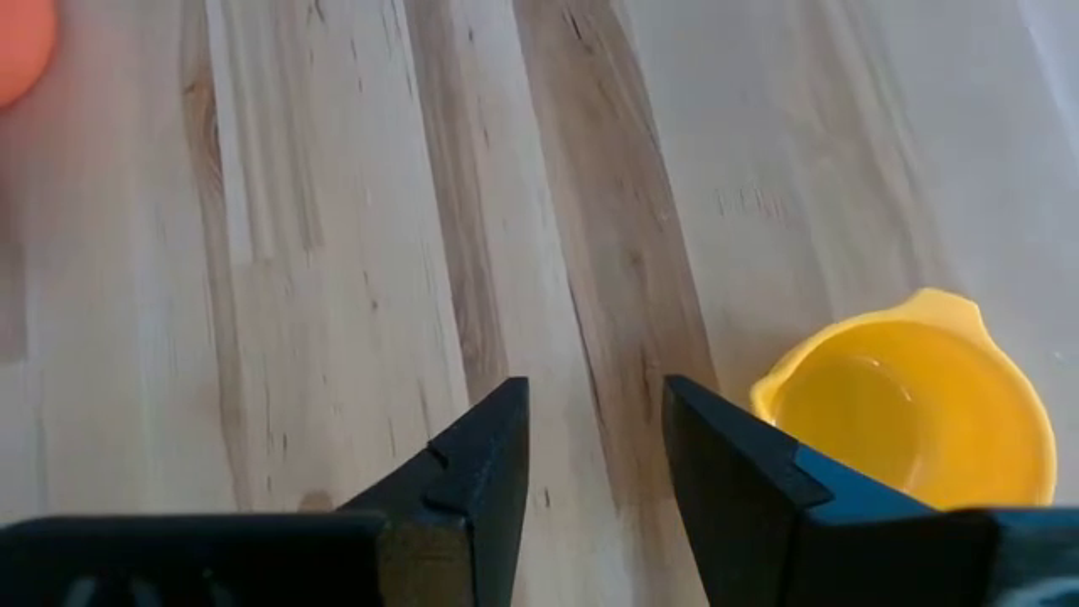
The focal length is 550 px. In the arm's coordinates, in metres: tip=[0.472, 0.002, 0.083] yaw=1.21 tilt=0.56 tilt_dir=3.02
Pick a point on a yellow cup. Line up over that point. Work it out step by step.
Yellow cup: pixel (904, 413)
Going straight down, the gripper lands at: (617, 401)
Gap right in the picture ~ 0.095 m
Gap up in the picture ~ -0.004 m
Picture right, in the arm's axes = (cos(yaw), sin(yaw)) = (cos(1.21), sin(1.21)) = (0.353, 0.936)
Picture up, in the arm's axes = (-sin(yaw), cos(yaw)) = (-0.936, 0.353)
Move = gap right * picture right + gap up * picture up = 0.095 * (0.353, 0.936) + (-0.004) * (-0.936, 0.353) = (0.037, 0.088) m
New position = tip + move = (0.472, 0.002) + (0.037, 0.088) = (0.509, 0.090) m
Distance to move = sqrt(0.037**2 + 0.088**2) = 0.095 m
Lined up already (within 0.02 m)? 0.095 >= 0.02, so no
